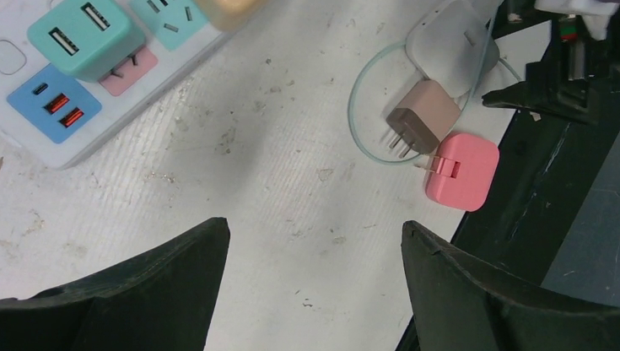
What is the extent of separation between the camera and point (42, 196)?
0.24 metres

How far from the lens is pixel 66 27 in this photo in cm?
16.9

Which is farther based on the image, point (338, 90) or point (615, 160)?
point (615, 160)

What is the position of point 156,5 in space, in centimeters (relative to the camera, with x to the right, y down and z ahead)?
(-8.8, -9.8, 21.5)

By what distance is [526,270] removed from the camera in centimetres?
37.1

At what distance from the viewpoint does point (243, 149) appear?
0.899 ft

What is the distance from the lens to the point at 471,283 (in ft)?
0.26

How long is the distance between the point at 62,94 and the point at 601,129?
1.535 ft

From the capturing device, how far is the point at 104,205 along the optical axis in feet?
0.84

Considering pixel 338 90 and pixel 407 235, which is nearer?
pixel 407 235

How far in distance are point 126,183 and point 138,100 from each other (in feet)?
0.21

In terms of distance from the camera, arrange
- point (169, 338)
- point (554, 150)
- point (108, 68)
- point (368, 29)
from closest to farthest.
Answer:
1. point (169, 338)
2. point (108, 68)
3. point (368, 29)
4. point (554, 150)

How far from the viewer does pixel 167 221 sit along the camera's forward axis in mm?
269

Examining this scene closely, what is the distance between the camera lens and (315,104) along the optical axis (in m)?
0.28

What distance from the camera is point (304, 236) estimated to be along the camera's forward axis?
30.0 cm

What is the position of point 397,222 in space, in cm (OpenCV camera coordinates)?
(7.8, 4.2, 32.1)

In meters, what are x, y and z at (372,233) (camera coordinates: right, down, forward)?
(0.055, 0.051, 0.316)

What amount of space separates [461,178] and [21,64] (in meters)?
0.31

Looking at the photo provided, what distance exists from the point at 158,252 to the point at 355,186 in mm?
216

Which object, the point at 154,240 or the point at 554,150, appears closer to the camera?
the point at 154,240

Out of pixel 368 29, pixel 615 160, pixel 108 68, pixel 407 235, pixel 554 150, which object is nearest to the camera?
pixel 407 235

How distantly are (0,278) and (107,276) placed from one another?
0.745 ft

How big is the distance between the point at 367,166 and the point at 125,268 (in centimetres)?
23.2
